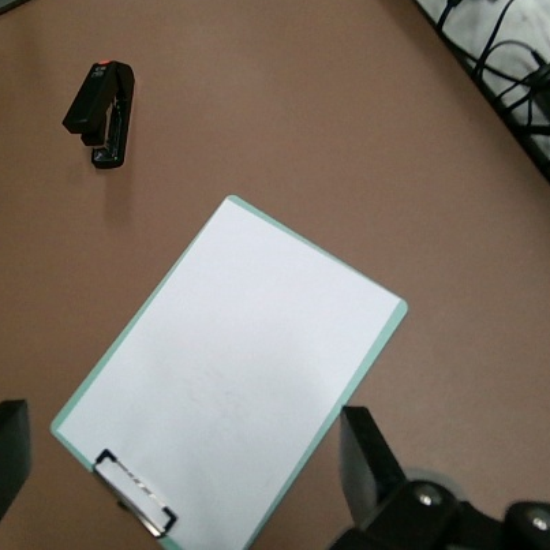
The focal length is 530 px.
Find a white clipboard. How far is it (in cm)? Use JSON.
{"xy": [204, 410], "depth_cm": 50.3}
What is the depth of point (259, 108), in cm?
62.0
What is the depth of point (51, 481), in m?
0.514
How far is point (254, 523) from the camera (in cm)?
45.8
